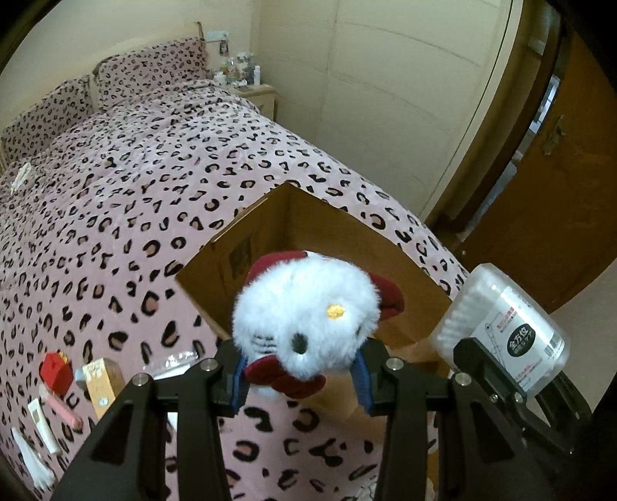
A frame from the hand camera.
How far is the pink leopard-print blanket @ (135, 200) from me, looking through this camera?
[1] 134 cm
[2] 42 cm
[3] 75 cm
2

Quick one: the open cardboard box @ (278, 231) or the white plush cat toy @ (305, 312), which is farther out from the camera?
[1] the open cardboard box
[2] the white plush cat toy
1

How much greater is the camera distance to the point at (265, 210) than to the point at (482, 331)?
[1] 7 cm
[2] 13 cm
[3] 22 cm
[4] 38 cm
2

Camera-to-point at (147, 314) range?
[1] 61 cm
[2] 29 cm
2

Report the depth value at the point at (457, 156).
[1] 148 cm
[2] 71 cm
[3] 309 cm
2

